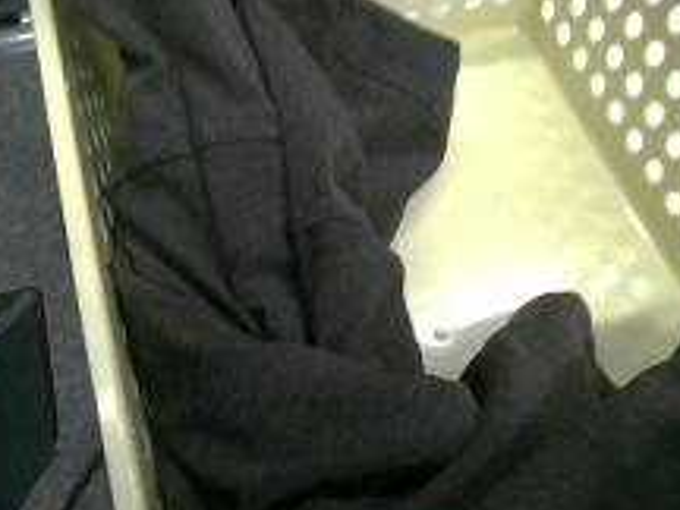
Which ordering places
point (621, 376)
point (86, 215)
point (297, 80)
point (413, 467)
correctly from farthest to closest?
point (621, 376) > point (297, 80) > point (86, 215) > point (413, 467)

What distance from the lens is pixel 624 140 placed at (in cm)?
27.7

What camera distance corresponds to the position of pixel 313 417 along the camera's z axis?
148 millimetres

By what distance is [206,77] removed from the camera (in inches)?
7.32

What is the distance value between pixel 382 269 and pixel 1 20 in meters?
1.320

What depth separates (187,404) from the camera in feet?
0.514

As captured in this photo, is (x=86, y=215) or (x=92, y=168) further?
(x=92, y=168)

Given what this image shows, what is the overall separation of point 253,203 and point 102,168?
6.2cm

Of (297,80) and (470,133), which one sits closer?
(297,80)

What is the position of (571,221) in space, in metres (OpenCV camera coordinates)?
(0.092, -0.013, 0.275)

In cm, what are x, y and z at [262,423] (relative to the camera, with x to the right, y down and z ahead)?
(-1.7, 3.7, 14.9)

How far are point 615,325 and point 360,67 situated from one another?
0.135m

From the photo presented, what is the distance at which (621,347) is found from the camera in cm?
25.1

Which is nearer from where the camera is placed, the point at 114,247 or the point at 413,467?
the point at 413,467

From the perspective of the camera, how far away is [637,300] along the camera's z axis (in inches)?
10.23

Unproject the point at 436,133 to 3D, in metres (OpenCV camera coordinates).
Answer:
(0.037, -0.046, 0.264)

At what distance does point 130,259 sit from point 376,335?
6.9 cm

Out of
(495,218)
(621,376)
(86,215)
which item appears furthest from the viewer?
(495,218)

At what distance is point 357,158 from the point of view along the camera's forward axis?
213 mm

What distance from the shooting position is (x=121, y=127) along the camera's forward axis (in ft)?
0.629

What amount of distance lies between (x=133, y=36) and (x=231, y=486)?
12.3cm

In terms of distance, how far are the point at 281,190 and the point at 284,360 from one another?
5.2 centimetres

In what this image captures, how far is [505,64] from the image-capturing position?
0.314 metres
